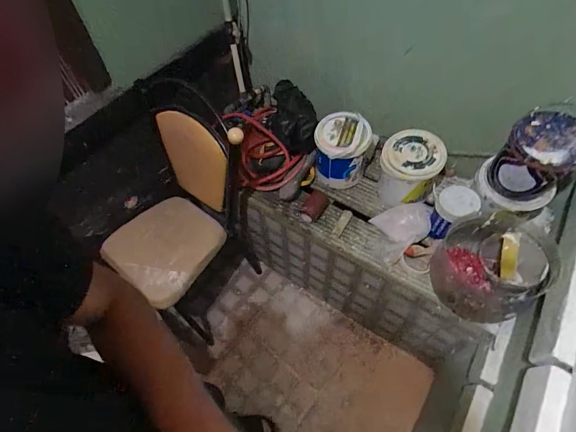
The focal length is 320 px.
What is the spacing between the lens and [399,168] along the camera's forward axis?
932 millimetres

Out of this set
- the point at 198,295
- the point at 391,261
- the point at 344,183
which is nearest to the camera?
the point at 391,261

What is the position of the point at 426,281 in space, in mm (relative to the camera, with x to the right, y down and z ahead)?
(393, 187, 937)

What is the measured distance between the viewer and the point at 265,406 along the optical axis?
1231 mm

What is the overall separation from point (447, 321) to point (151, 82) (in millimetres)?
1074

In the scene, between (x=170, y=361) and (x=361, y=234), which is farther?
(x=361, y=234)

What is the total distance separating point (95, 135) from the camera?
102.4 centimetres

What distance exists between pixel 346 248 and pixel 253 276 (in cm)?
64.0

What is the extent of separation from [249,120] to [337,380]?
3.511ft

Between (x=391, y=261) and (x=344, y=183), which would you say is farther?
(x=344, y=183)

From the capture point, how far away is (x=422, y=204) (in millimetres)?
1057

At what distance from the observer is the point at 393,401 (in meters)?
1.23

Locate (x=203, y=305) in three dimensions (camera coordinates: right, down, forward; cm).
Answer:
(-38.4, 40.3, 144.3)

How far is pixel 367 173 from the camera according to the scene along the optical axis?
1171 millimetres

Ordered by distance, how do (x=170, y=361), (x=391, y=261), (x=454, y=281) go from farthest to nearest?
(x=391, y=261) → (x=454, y=281) → (x=170, y=361)

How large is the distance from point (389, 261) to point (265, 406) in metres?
0.76

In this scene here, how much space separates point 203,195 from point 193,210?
0.227 ft

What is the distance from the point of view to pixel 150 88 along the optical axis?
2.905 ft

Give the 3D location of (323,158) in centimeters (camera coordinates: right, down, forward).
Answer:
(11.0, -18.3, 104.0)

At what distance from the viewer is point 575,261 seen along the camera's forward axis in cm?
71.4

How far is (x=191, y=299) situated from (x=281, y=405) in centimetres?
57.4

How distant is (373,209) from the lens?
108.8 centimetres

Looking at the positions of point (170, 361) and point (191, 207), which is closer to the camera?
point (170, 361)
